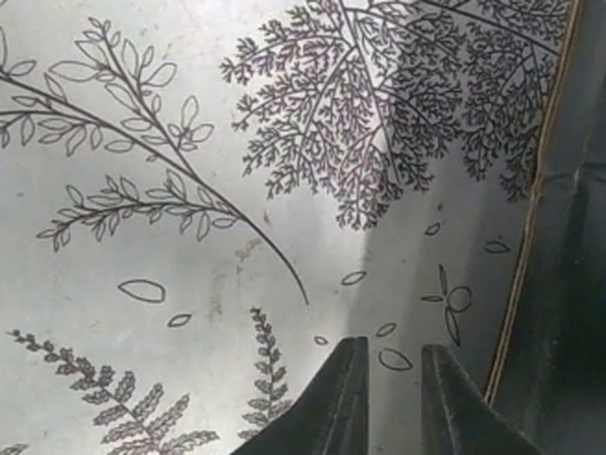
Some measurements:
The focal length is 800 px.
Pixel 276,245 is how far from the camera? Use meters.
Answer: 0.158 m or so.
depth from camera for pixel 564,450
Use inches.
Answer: 8.0 in.
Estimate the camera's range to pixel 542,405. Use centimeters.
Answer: That's 19.2 cm.
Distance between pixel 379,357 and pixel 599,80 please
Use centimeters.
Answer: Close to 8.0 cm.
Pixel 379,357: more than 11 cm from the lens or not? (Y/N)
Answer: Y
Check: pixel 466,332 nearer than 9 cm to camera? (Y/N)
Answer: N
